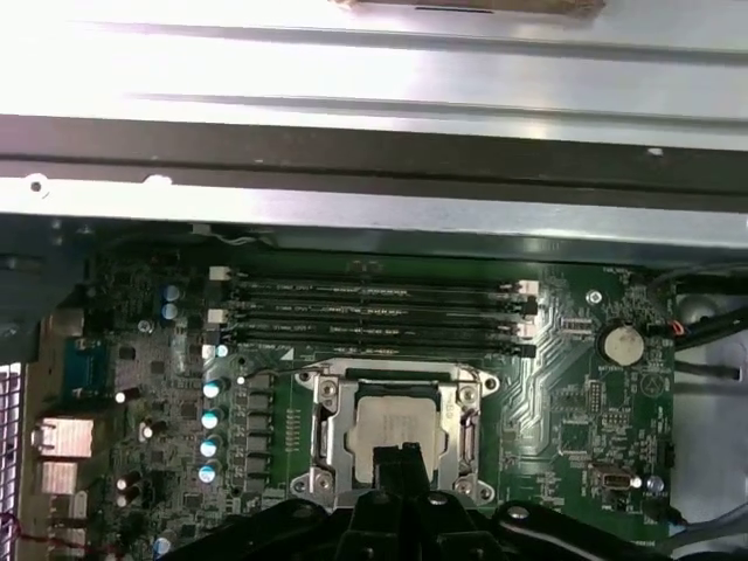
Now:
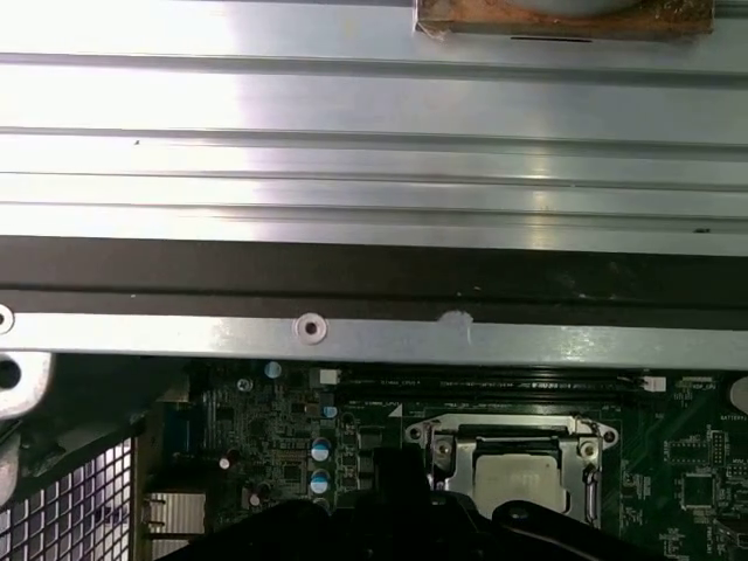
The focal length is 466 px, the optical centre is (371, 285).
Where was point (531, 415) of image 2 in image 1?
[415, 361]
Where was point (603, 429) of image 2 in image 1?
[484, 376]
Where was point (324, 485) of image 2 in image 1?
[214, 421]
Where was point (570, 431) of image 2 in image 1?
[453, 378]
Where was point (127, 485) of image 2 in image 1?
[16, 407]
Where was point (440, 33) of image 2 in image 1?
[345, 2]
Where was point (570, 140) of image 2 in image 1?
[471, 106]
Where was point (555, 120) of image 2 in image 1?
[457, 87]
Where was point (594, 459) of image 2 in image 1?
[473, 404]
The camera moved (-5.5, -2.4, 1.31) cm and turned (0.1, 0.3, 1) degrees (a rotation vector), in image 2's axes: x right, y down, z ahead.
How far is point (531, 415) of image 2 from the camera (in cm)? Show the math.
Match in image 1: (415, 361)
Lens distortion: small
Corrected for the turn = (415, 361) rotated by (-0.1, -0.3, -1) degrees = (414, 361)
Shift in x = 414 − 531 = -117 px
Pixels from centre = 414 − 371 = 43 px
Depth = (focal length × move right − pixels from centre × move ahead) / shift = (466 × (-5.5) − 43 × 1.31) / (-117) = (-2563 − 56.33) / (-117) = -2619.33 / (-117) = 22.4 cm
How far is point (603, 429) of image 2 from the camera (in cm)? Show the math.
Match in image 1: (484, 376)
Lens distortion: small
Corrected for the turn = (484, 376) rotated by (-0.1, -0.3, -1) degrees = (483, 375)
Shift in x = 483 − 603 = -120 px
Pixels from centre = 483 − 371 = 112 px
Depth = (focal length × move right − pixels from centre × move ahead) / shift = (466 × (-5.5) − 112 × 1.31) / (-120) = (-2563 − 146.72) / (-120) = -2709.72 / (-120) = 22.6 cm
